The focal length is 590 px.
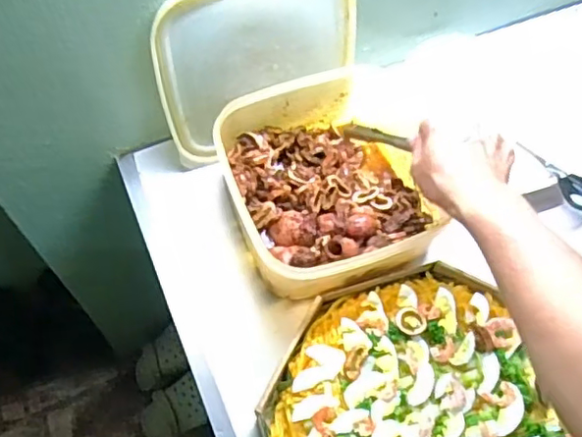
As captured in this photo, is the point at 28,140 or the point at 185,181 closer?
the point at 28,140

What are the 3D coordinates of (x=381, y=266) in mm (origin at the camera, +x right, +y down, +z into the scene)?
(91, 49, 602)

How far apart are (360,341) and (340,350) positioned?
0.021m

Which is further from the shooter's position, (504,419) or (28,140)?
(28,140)

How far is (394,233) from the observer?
645mm

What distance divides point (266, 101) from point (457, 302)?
0.291 meters

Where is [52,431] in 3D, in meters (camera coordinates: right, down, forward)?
(-0.503, 0.449, 1.212)

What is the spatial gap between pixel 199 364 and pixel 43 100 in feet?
0.995

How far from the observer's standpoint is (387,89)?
1.088 metres

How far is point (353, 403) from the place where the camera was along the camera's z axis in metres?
0.533

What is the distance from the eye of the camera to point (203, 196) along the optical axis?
683 millimetres

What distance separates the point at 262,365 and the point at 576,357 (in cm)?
32.5

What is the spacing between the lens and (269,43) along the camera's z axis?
61.9 centimetres

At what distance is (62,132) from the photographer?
2.101 feet

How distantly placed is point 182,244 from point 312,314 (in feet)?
0.552

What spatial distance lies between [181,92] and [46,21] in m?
0.146

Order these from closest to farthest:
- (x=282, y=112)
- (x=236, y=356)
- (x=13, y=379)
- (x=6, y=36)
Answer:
(x=6, y=36) → (x=236, y=356) → (x=282, y=112) → (x=13, y=379)

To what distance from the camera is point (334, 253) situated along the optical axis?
60.3 cm

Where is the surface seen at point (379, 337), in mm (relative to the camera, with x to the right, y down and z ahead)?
(84, 113, 564)

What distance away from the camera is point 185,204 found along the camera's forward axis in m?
0.674

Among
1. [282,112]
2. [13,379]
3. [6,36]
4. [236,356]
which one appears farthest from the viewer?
[13,379]

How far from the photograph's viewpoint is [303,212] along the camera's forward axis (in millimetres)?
636

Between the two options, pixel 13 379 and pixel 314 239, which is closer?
pixel 314 239
